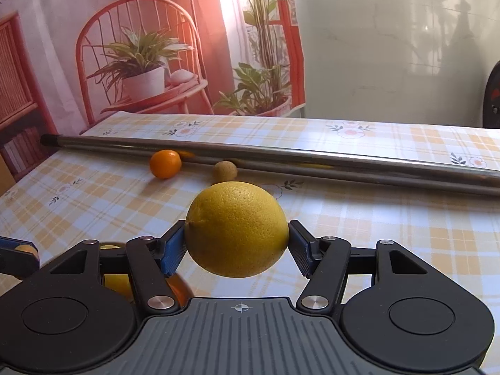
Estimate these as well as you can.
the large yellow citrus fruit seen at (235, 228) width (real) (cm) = 4.7
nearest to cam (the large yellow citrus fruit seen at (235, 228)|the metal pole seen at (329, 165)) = large yellow citrus fruit
